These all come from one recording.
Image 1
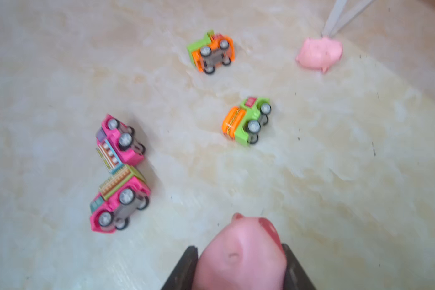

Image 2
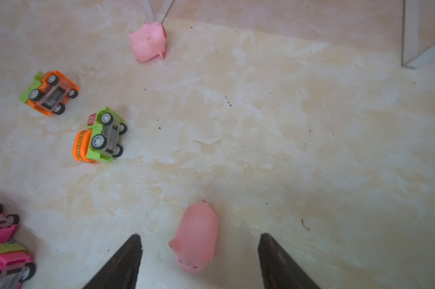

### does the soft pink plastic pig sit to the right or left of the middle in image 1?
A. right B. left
A

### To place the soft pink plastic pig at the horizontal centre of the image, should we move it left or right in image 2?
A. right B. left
A

